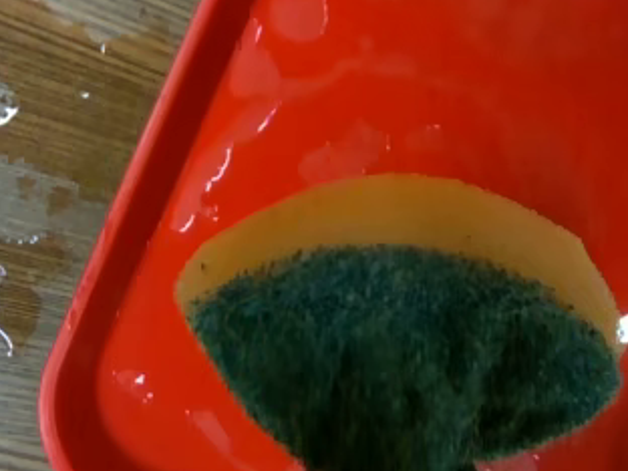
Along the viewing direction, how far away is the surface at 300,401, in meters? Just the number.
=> 0.068
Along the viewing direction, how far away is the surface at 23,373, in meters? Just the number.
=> 0.213
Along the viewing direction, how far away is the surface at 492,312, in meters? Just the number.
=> 0.065
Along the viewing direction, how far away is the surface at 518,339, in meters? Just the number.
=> 0.066
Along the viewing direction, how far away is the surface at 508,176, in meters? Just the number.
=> 0.225
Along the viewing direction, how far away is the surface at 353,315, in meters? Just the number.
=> 0.065
